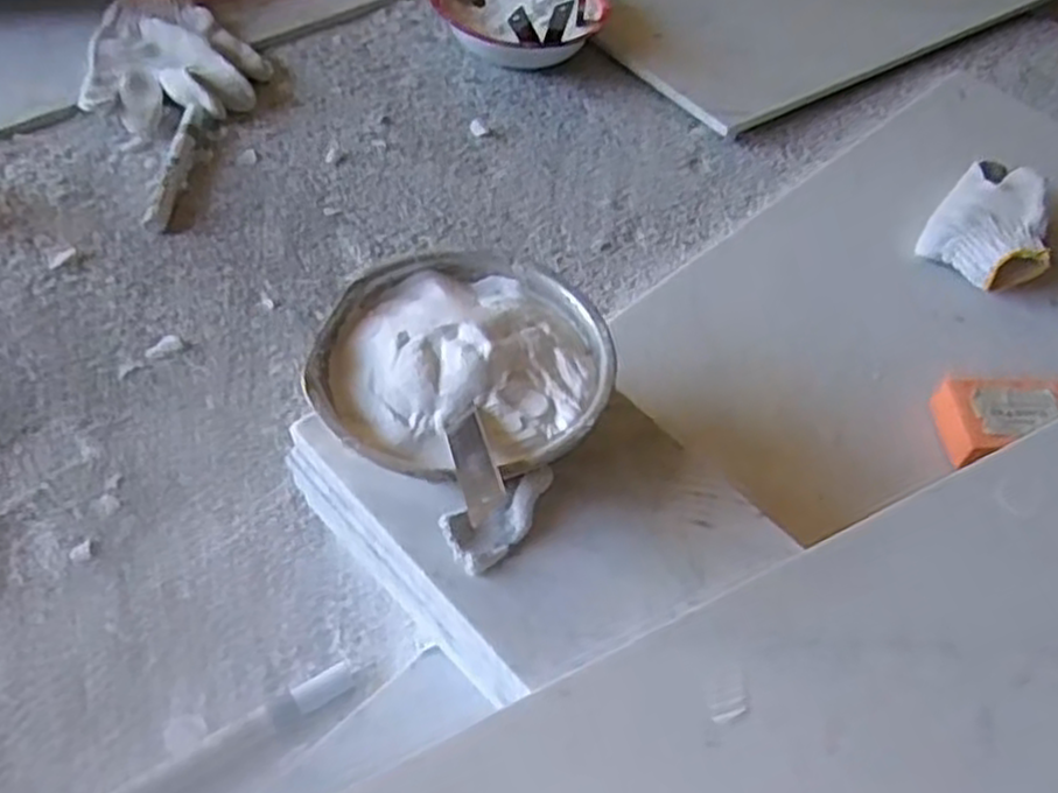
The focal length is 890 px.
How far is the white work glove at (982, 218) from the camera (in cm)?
74.1
